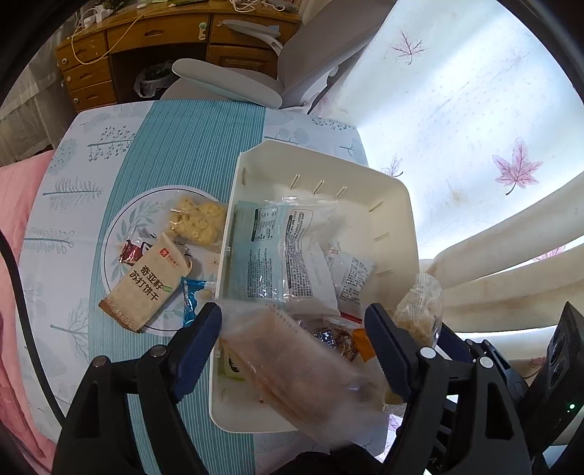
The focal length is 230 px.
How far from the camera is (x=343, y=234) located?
0.34m

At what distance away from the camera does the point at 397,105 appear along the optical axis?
1.060 feet

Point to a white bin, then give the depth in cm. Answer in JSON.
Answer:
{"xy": [397, 204], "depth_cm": 31.8}

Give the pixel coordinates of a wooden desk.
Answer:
[145, 37]

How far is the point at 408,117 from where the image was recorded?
31.1cm

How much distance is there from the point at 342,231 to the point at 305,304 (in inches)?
6.29

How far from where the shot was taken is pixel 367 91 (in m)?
0.33

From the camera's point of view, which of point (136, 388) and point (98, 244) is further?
point (98, 244)

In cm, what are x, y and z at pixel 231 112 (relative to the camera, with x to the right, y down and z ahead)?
(-11.1, -25.4, 35.7)

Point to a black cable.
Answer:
[22, 311]

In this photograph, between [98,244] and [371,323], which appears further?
[98,244]

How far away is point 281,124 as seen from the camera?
1.242ft

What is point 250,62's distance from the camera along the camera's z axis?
728 mm

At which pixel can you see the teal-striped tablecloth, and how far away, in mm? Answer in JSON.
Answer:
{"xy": [175, 154], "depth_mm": 302}

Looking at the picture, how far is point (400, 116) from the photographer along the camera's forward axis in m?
0.33

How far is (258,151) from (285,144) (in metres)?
0.04

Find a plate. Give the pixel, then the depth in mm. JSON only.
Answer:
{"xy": [120, 234], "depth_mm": 245}

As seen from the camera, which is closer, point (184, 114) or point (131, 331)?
point (131, 331)

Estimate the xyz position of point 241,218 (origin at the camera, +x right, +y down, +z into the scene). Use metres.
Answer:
(-0.064, -0.038, 0.283)

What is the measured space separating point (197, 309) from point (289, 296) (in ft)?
0.34

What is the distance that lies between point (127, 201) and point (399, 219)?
406mm

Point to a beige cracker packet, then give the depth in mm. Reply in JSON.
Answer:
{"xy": [145, 285], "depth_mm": 224}

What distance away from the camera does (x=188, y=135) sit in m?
0.32
